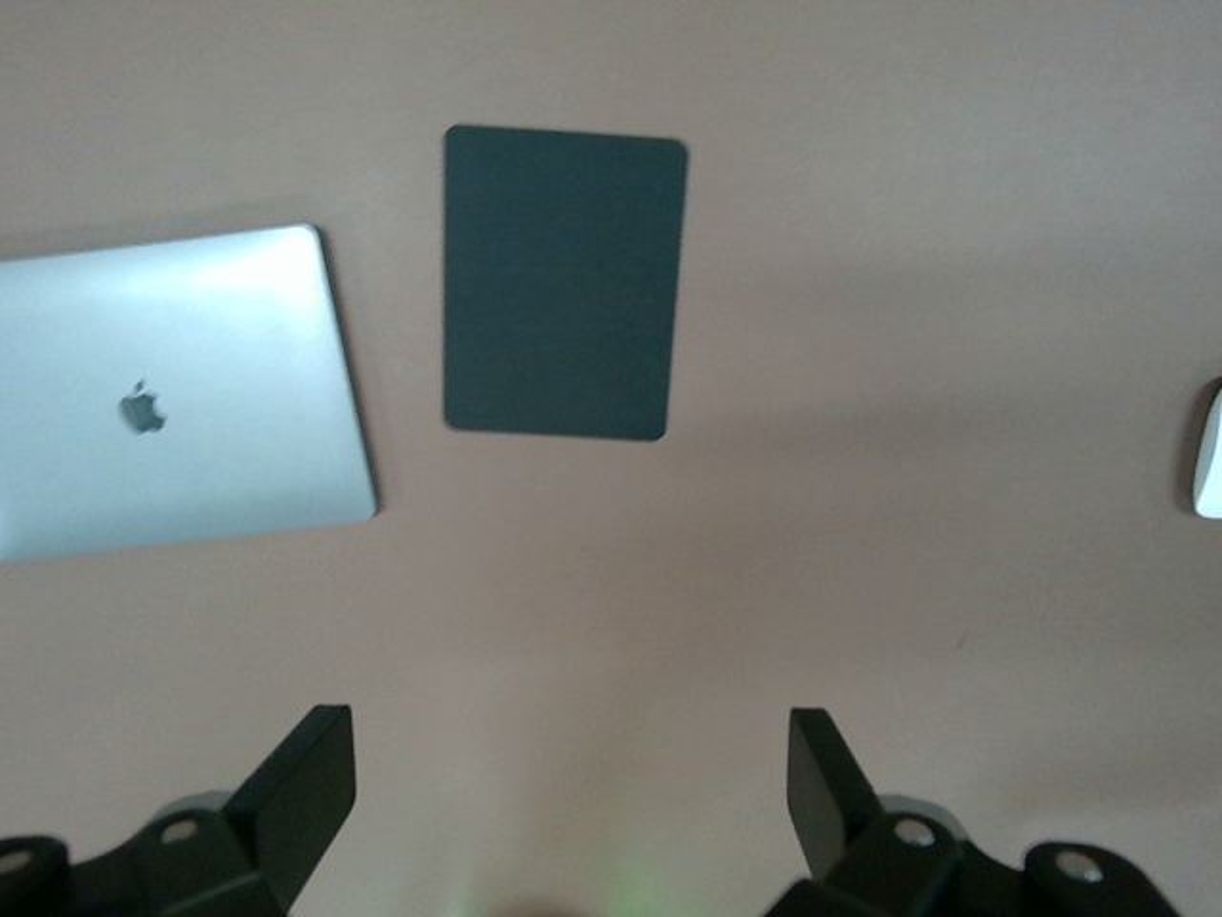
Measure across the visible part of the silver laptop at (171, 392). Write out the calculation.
Actual span ≈ 21.4 cm
Opposite edges: (155, 246), (189, 540)
Apparent span = √((189 - 155)² + (540 - 246)²) = 296 px
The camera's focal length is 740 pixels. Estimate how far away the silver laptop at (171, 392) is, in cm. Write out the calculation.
Distance from the camera = focal length · actual span / apparent span = 740 · 21.4 / 296 = 53.5 cm
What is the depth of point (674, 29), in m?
0.474
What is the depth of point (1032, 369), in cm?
54.4
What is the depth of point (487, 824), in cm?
64.7
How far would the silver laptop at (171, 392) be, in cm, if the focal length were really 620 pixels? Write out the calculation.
Distance from the camera = focal length · actual span / apparent span = 620 · 21.4 / 296 = 44.8 cm
